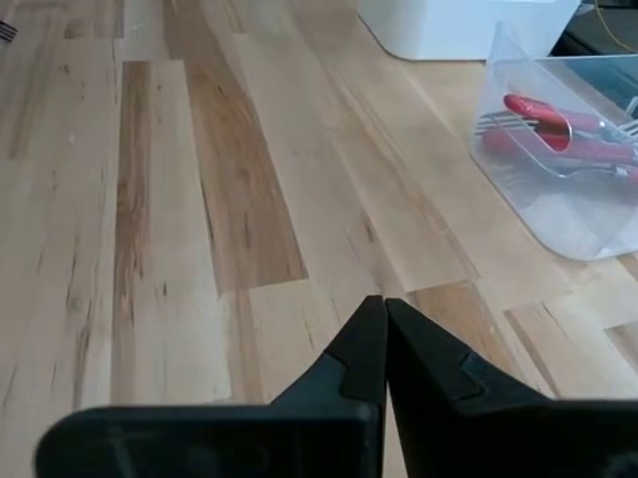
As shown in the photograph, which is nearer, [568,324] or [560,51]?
[568,324]

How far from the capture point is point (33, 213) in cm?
22.8

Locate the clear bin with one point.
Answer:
(633, 148)

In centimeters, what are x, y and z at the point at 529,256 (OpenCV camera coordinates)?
(11.9, 1.0, 23.6)

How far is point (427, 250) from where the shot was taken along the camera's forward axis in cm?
23.3

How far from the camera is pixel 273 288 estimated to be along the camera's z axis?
208 millimetres

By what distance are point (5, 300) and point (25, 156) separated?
103mm

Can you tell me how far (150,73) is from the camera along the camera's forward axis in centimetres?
33.1

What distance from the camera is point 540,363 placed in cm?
19.1

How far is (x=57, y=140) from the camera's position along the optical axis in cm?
26.8

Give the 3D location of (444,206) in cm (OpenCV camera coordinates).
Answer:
(7.6, -2.0, 25.8)

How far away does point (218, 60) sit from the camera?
354mm

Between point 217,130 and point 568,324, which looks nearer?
point 568,324

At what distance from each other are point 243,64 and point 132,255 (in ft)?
0.674

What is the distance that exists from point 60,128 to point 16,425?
0.186 meters

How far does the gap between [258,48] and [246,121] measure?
0.370 ft

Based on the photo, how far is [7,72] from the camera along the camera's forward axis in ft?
1.028
